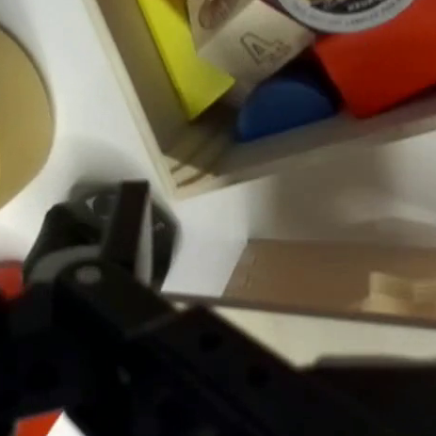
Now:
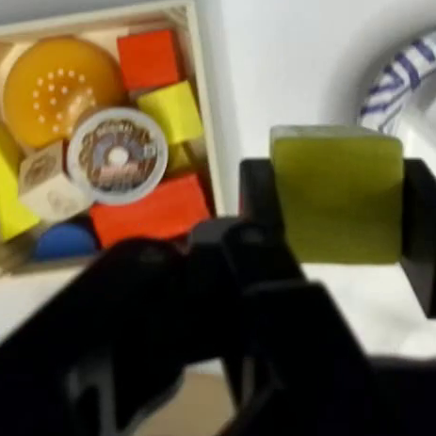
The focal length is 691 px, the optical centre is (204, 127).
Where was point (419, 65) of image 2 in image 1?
out of view
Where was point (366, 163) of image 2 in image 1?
moved
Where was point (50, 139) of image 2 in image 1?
out of view
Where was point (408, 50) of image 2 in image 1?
out of view
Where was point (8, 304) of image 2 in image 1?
[214, 203]
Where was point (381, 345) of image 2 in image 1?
out of view
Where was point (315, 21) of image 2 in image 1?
out of view
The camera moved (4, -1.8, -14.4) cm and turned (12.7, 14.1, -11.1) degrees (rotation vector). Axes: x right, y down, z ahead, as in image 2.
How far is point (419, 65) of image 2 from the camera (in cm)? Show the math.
Match in image 1: out of view, so can't triangulate
Depth ≈ 35.9 cm
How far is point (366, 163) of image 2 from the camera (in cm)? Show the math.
Match in image 1: it moved, so can't triangulate
Depth ≈ 15.7 cm
